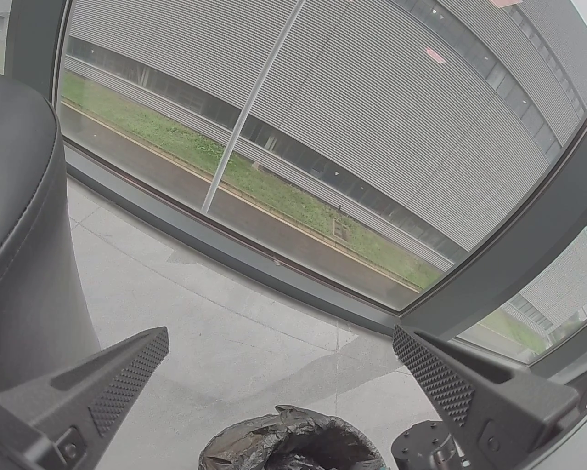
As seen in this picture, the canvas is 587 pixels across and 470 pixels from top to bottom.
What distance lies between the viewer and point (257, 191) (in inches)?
23.31

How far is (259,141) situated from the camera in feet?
1.693

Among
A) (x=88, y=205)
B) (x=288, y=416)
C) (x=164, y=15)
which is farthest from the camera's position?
(x=88, y=205)

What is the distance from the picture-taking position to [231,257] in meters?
0.630

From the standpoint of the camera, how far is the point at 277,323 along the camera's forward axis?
2.001 feet

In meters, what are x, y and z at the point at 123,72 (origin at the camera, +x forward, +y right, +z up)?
(0.423, -0.424, 0.400)

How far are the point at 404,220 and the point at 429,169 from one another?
0.148 meters

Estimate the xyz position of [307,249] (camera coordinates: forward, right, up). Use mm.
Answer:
(686, 39, -42)

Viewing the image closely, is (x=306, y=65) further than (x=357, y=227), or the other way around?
(x=357, y=227)

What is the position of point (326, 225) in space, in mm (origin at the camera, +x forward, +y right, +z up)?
(632, 88, 25)

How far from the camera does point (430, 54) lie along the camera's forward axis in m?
0.363

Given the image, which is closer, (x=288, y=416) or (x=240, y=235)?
(x=288, y=416)

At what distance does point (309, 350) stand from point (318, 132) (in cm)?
54.0

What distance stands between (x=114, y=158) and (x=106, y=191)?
0.109 meters

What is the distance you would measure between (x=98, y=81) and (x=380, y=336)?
1.161 m

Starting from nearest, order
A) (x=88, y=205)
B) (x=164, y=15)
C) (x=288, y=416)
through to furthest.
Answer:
(x=288, y=416), (x=164, y=15), (x=88, y=205)

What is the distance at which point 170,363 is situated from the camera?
41.0 centimetres

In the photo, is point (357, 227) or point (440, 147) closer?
point (440, 147)

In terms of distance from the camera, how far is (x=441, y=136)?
462 mm

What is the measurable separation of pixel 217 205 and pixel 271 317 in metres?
0.336

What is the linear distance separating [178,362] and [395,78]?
0.726 m

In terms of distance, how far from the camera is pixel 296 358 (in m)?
0.567

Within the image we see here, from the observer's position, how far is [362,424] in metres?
0.518
